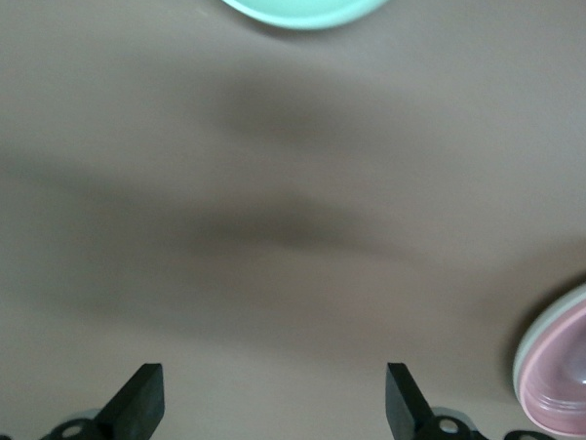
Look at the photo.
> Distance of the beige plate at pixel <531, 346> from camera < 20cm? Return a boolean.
False
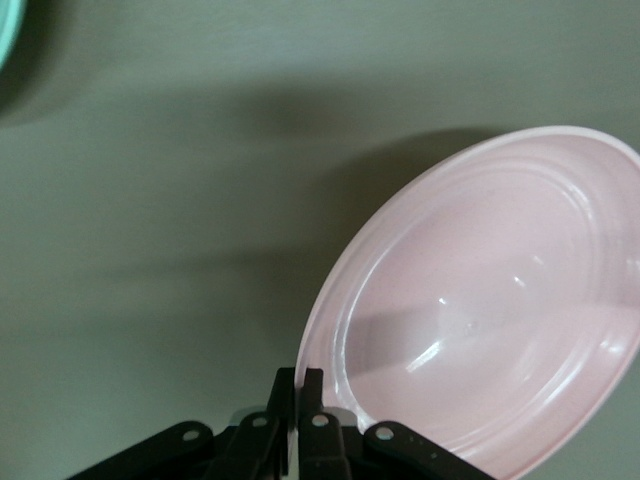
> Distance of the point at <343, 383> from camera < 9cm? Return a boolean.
False
